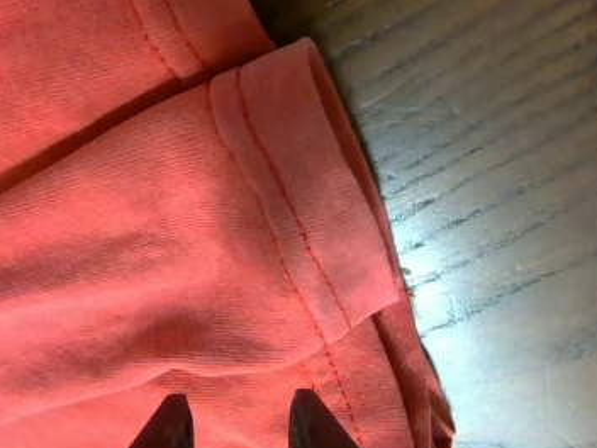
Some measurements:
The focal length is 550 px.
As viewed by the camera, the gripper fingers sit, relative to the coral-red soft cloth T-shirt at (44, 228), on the right.
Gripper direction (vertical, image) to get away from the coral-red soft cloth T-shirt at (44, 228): down.
